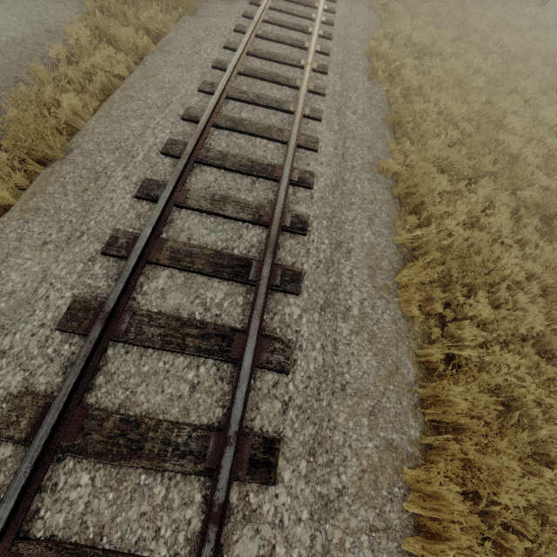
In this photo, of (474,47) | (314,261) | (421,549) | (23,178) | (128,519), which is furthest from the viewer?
(474,47)

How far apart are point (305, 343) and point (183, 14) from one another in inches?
391

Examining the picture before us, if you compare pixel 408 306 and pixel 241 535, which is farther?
pixel 408 306

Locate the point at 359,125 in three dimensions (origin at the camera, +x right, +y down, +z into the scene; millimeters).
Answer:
(1745, -3310, 6035)

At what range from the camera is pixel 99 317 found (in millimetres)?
2840

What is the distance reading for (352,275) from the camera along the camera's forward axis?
160 inches

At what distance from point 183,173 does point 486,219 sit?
579 cm

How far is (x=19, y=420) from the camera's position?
8.10ft

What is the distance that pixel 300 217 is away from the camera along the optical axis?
4.18 m

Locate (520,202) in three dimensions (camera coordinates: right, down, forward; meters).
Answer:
(5.31, -1.67, 6.12)

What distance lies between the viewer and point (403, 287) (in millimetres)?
4176

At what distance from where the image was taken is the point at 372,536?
2.62 meters

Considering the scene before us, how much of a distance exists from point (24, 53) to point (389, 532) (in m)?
10.9

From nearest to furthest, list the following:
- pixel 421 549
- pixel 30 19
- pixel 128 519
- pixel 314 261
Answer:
pixel 128 519 < pixel 421 549 < pixel 314 261 < pixel 30 19

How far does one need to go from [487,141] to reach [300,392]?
7.69m

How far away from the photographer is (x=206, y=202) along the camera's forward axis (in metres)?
4.04

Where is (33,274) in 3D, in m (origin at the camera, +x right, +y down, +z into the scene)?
(-2.94, -0.05, 3.34)

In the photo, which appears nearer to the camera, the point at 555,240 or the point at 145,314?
the point at 145,314

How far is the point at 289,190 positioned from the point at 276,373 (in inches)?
113

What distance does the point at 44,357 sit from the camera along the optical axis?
9.18ft

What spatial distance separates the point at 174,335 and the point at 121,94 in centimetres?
515

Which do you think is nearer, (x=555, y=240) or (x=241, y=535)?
(x=241, y=535)

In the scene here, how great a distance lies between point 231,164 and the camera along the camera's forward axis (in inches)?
178
